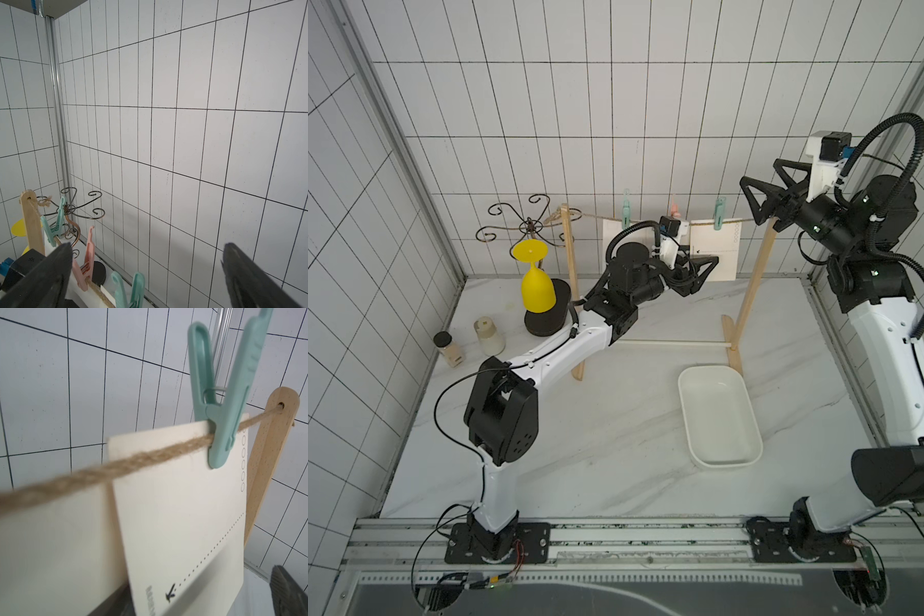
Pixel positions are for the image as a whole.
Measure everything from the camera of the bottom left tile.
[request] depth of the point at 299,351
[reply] around 36.7 cm
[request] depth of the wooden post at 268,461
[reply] around 16.8 cm
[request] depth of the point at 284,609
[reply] around 6.1 cm
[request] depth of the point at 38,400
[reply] around 32.7 cm
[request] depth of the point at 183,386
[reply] around 50.5 cm
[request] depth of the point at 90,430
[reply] around 39.1 cm
